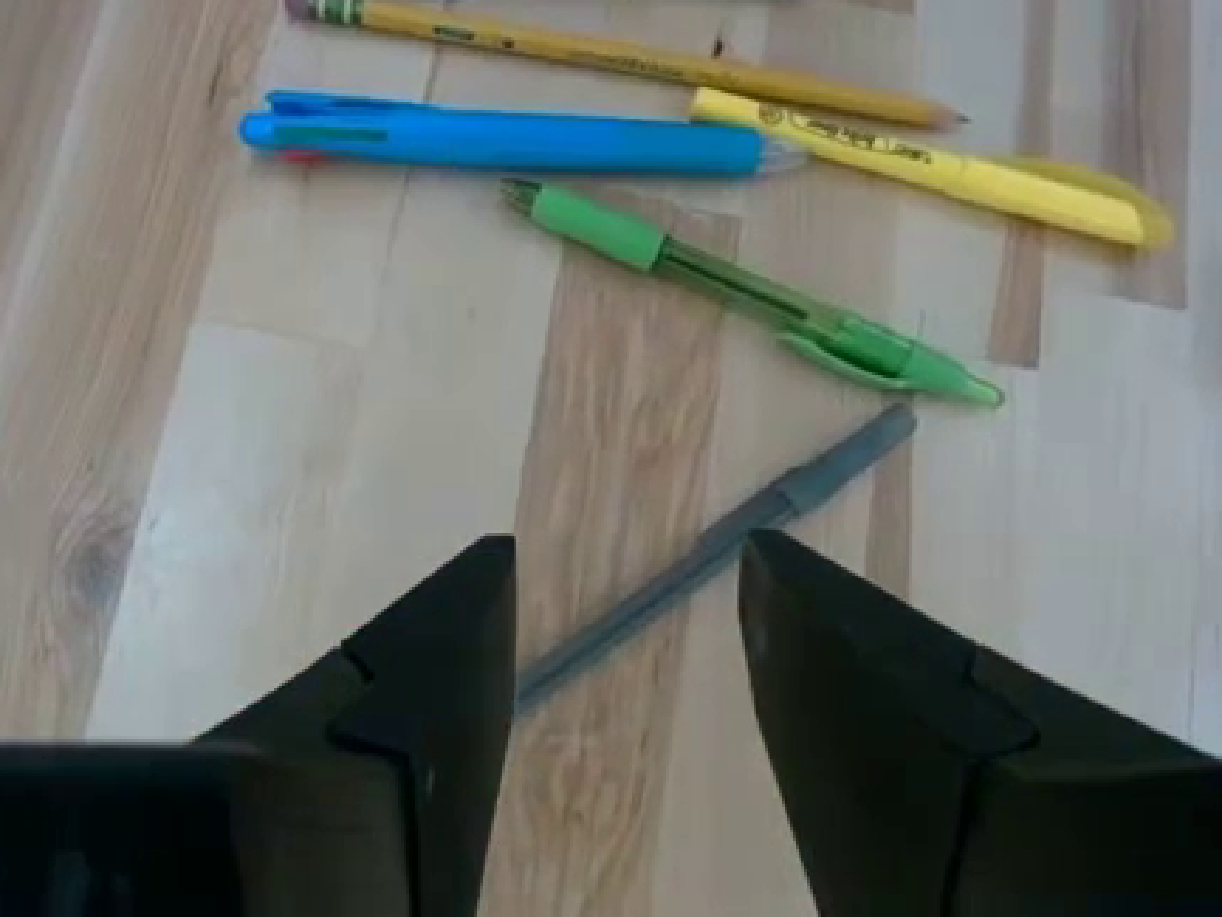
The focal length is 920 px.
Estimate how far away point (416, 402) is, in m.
0.23
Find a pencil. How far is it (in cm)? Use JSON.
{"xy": [314, 4], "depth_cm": 24.3}
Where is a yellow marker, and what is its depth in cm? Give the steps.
Pixel: (1062, 196)
Edge pixels: (694, 99), (1172, 224)
Size in pixels = √((1172 - 694)² + (224 - 99)²) = 494 px
Actual size ≈ 14.0 cm
Distance from the camera = focal length × actual size / size in pixels = 920 × 14.0 / 494 = 26.1 cm
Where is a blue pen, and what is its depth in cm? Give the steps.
Pixel: (314, 125)
Edge pixels: (244, 120), (801, 160)
Size in pixels = √((801 - 244)² + (160 - 120)²) = 558 px
Actual size ≈ 14.8 cm
Distance from the camera = focal length × actual size / size in pixels = 920 × 14.8 / 558 = 24.4 cm
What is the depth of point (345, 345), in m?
0.23
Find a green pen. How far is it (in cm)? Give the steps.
Pixel: (831, 337)
Edge pixels: (504, 190), (982, 406)
Size in pixels = √((982 - 504)² + (406 - 190)²) = 525 px
Actual size ≈ 14.0 cm
Distance from the camera = focal length × actual size / size in pixels = 920 × 14.0 / 525 = 24.5 cm
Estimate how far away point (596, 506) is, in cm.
22.9
